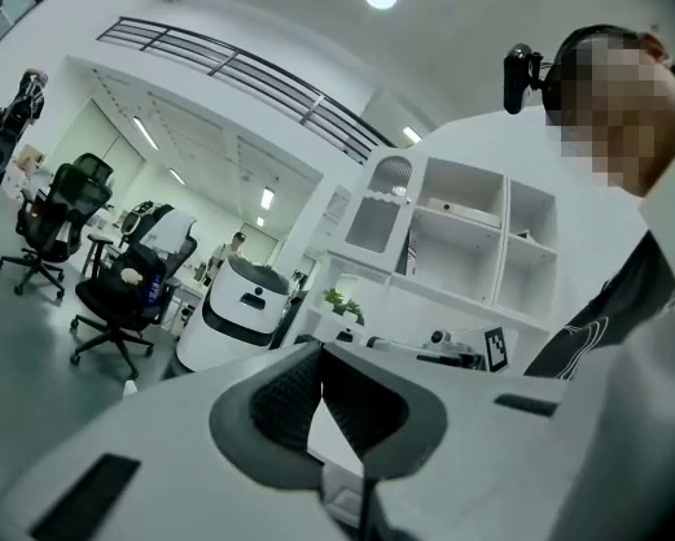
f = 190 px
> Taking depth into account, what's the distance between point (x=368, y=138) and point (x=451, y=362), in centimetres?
312.7 cm
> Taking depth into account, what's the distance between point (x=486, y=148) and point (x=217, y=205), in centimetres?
569.7 cm
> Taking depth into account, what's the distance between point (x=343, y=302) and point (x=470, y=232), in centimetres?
62.7 cm
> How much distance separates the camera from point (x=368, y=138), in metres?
2.530 m
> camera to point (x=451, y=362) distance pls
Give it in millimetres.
202 mm
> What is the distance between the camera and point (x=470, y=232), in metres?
0.767 m
